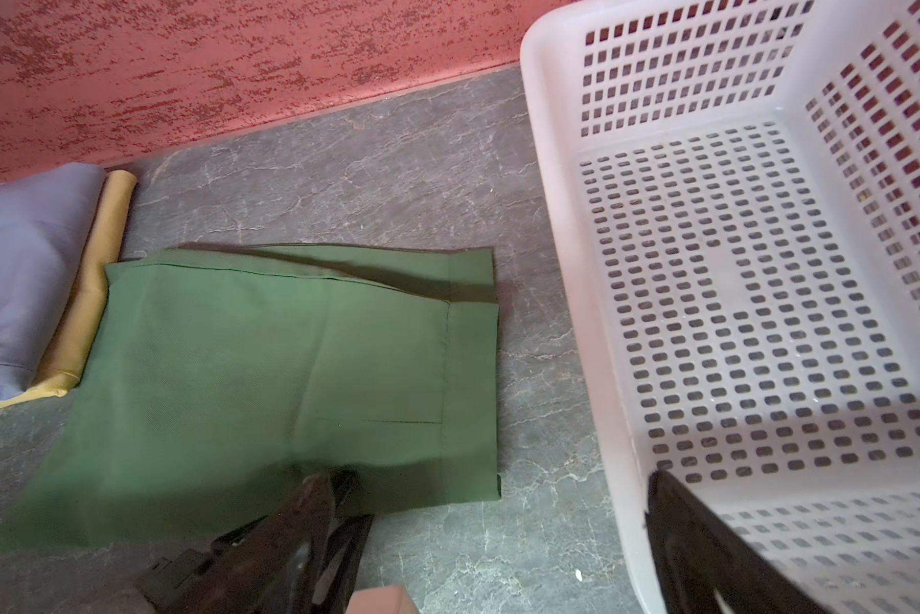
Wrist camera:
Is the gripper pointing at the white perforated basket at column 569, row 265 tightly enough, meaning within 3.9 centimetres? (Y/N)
N
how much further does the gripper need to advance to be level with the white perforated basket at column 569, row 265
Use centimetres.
11 centimetres
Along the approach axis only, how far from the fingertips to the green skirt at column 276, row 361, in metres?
0.18 metres
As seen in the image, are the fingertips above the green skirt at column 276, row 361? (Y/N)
N
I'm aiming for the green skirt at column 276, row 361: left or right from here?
Left
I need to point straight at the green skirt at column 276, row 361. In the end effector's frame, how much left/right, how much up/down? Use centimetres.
Left by 17 centimetres, down by 9 centimetres
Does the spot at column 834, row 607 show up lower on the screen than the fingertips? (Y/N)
Y
